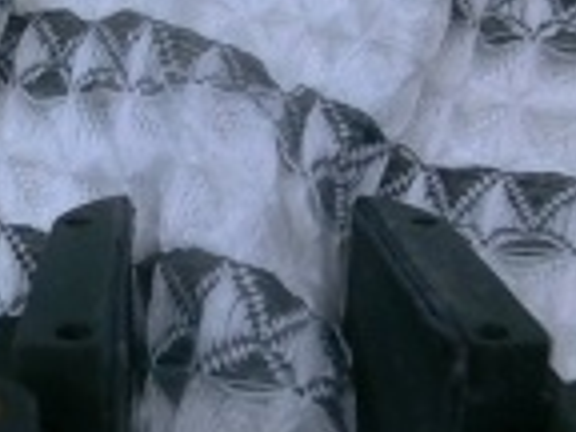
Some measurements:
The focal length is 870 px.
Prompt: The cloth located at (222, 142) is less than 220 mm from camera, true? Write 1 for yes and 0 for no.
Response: 1

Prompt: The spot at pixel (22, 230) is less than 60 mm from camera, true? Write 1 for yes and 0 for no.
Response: 0

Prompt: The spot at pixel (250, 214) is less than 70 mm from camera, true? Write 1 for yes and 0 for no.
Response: 0

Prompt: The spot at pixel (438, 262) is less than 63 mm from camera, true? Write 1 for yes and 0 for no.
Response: 0

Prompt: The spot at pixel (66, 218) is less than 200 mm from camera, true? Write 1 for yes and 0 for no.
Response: 1

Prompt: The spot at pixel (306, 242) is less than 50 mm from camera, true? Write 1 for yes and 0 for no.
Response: 0

